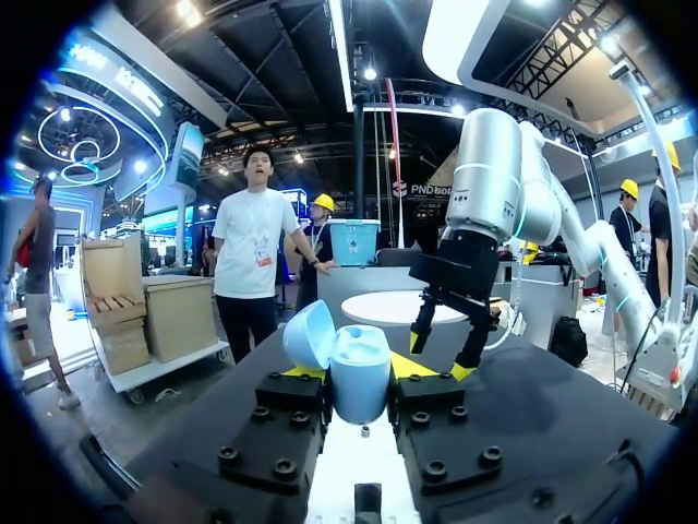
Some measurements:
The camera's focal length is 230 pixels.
Camera-to-case near <352, 370> range, in m?

0.08

Please report how much more distance separates the camera from the surface at <390, 97> than from the surface at <521, 219>. Measure in m.

2.04

How far is the surface at <413, 198> to the surface at <521, 219>, in m?

5.21

Which is closest to the camera between the surface at <465, 252> and the surface at <435, 181>?

surface at <465, 252>

Tell me the distance between the camera and the surface at <413, 198>. Measure in m.

5.13

If I'm looking through this camera, how far away is the surface at <421, 193>, in m?

5.16

camera to the surface at <224, 349> distance pls
Measure in m.

1.49

